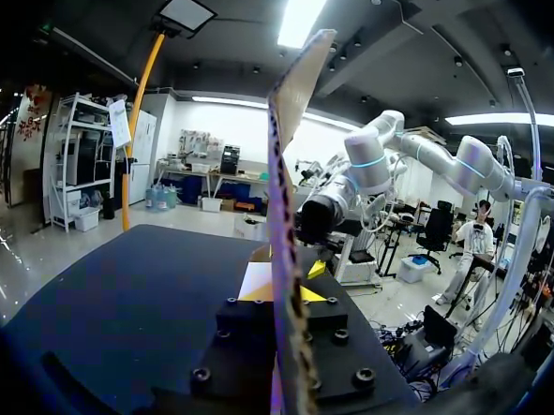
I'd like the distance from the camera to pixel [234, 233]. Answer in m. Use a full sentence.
From where the picture was taken, pixel [234, 233] is about 2.559 m away.
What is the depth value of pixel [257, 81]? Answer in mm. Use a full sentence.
The camera sees pixel [257, 81] at a depth of 3923 mm.
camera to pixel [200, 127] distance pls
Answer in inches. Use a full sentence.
Pixel [200, 127] sits 169.2 in from the camera.
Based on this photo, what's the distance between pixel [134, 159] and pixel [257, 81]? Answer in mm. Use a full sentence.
The Euclidean distance from pixel [134, 159] to pixel [257, 81] measures 4136 mm.
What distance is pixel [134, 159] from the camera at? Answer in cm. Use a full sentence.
Pixel [134, 159] has a depth from the camera of 78.2 cm.
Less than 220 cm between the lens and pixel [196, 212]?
No
